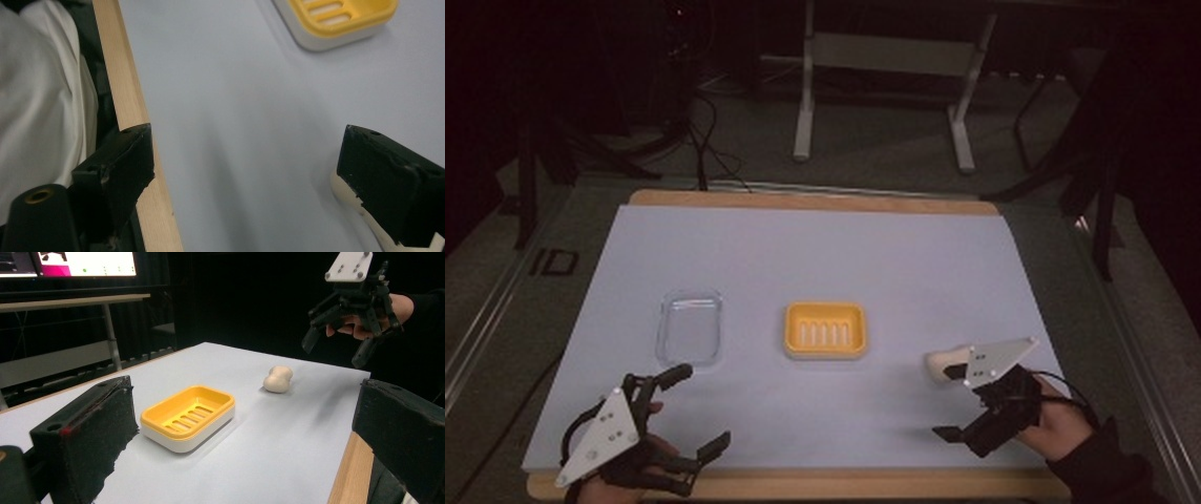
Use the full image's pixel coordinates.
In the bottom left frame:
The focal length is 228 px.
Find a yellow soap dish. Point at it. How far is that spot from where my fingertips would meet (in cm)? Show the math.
Where the fingertips would meet: at (243, 391), depth ~ 11.2 cm
Yellow soap dish: at (188, 415), depth ~ 36.7 cm
Ahead = object depth - fingertip depth = 36.7 - 11.2 = 25.5 cm
Right of the fingertips ~ -6.4 cm
Down from the fingertips ~ 5.4 cm
Distance = sqrt(ahead**2 + right**2 + down**2) = sqrt(25.5**2 + (-6.4)**2 + 5.4**2) = 26.8 cm
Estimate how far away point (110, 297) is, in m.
1.214
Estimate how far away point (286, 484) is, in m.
0.250
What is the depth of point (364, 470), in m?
0.271
